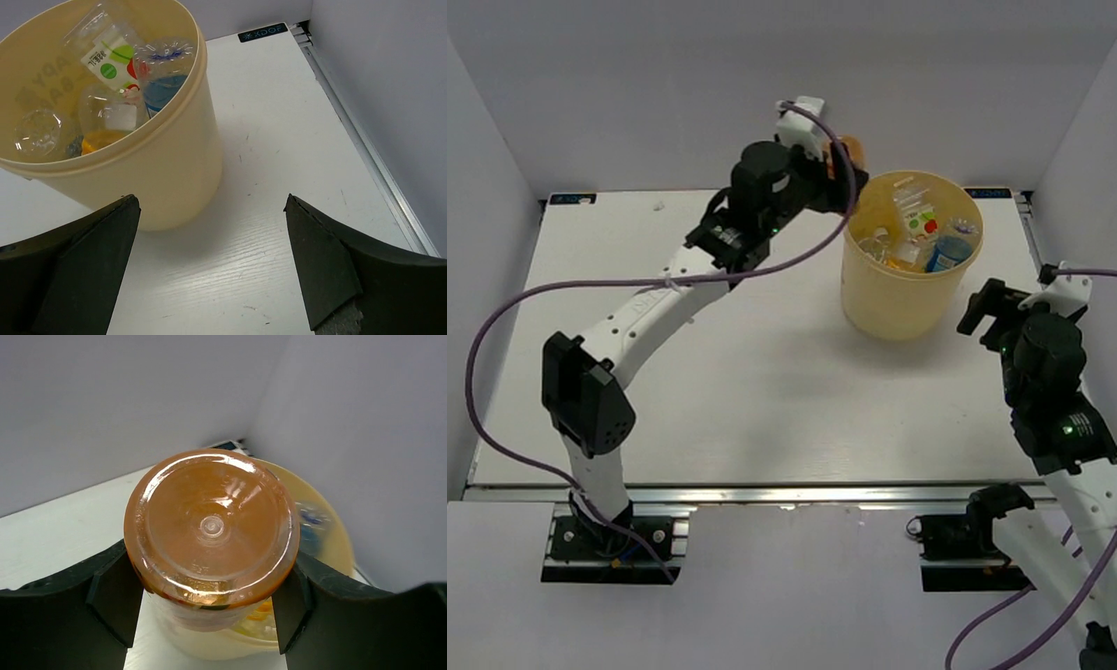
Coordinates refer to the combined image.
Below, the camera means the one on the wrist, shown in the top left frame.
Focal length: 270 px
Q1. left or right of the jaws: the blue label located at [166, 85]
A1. left

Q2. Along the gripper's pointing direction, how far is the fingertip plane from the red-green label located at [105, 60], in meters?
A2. roughly 0.194 m

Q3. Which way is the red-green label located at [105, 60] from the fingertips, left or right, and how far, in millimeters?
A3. 122 mm left

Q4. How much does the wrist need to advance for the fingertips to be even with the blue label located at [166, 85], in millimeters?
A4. roughly 135 mm

